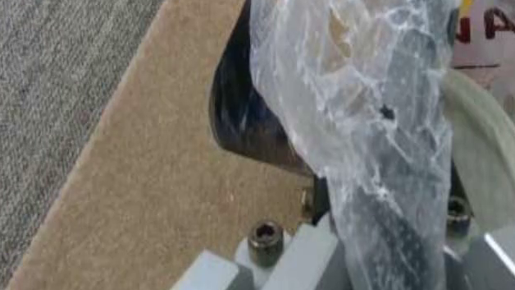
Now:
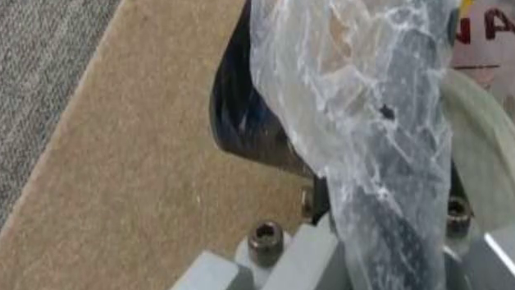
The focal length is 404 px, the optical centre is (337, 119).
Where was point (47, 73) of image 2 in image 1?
[93, 67]
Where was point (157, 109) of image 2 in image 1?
[195, 108]
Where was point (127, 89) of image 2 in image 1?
[167, 87]
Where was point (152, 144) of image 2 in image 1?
[190, 141]
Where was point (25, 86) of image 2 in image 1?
[72, 78]
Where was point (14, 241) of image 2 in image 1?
[59, 225]
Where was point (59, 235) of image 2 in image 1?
[100, 222]
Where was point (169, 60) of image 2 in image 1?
[207, 61]
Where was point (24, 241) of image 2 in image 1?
[68, 225]
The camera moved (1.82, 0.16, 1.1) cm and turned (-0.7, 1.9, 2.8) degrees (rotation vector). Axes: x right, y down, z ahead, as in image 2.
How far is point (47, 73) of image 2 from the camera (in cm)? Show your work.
In image 1: (93, 67)
Lens distortion: small, but non-square pixels can throw off triangulation
Depth: about 39.9 cm
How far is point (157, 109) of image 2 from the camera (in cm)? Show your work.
In image 1: (195, 108)
Lens distortion: small
Corrected for the turn = (195, 108) rotated by (0.7, -1.9, -2.8) degrees = (179, 110)
Disparity in x = 179 - 157 = 22 px
Pixels from centre = 179 - 337 = -158 px
Depth = (focal length * move right - pixels from centre * move ahead) / disparity = (404 * 1.82 - (-158) * 1.1) / 22 = (735.28 - (-173.8)) / 22 = 909.08 / 22 = 41.3 cm
